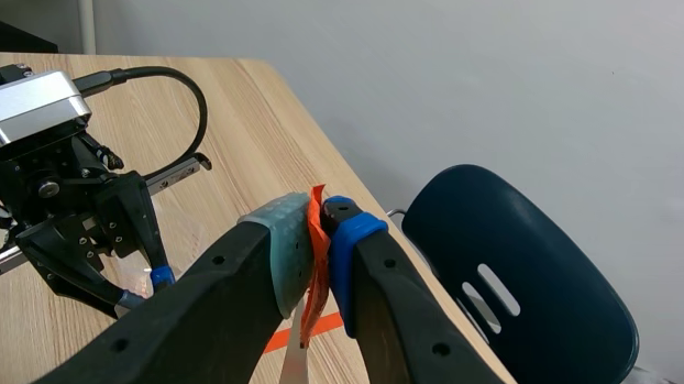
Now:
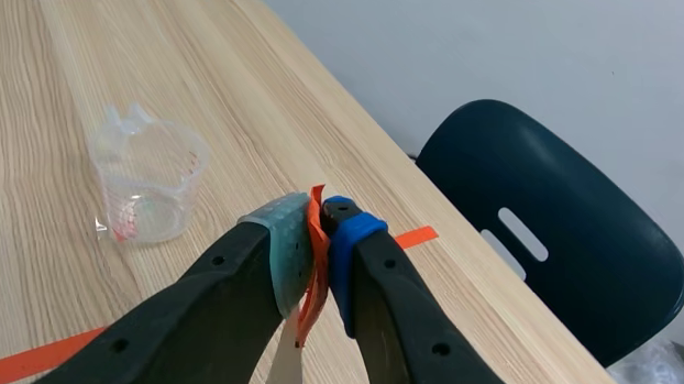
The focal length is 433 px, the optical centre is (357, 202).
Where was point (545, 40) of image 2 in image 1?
[533, 97]
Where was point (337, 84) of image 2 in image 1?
[332, 147]
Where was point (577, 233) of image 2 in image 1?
[546, 292]
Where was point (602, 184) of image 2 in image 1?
[568, 247]
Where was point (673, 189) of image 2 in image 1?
[661, 236]
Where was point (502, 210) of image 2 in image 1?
[480, 266]
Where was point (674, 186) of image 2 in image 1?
[662, 233]
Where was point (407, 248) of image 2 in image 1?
hidden
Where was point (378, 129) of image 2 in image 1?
[367, 191]
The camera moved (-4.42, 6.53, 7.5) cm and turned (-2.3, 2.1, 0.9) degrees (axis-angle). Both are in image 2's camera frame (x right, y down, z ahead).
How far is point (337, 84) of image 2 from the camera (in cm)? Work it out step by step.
In image 1: (332, 147)
Lens distortion: small
Without the rotation = (332, 147) rotated by (2.3, -2.1, -0.9) degrees = (315, 130)
Parallax in y = 130 - 84 = 46 px
Pixels from centre = 130 - 202 = -72 px
Depth = (focal length · move down - pixels from centre · move ahead) / parallax = (433 · 6.53 - (-72) · 7.5) / 46 = (2827.49 - (-540)) / 46 = 3367.49 / 46 = 73.2 cm
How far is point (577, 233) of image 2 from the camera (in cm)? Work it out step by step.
In image 1: (546, 292)
Lens distortion: small
Without the rotation = (546, 292) rotated by (2.3, -2.1, -0.9) degrees = (527, 270)
Parallax in x = 527 - 577 = -50 px
Pixels from centre = 527 - 357 = 170 px
Depth = (focal length · move right - pixels from centre · move ahead) / parallax = (433 · (-4.42) - 170 · 7.5) / (-50) = (-1913.86 - 1275) / (-50) = -3188.86 / (-50) = 63.8 cm
